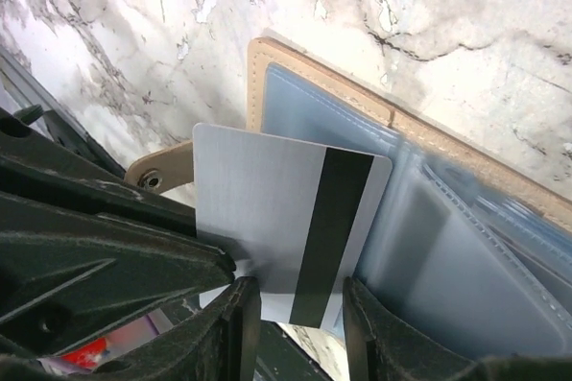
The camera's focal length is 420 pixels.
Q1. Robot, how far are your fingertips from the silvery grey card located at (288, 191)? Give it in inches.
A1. Distance is 1.6 in.

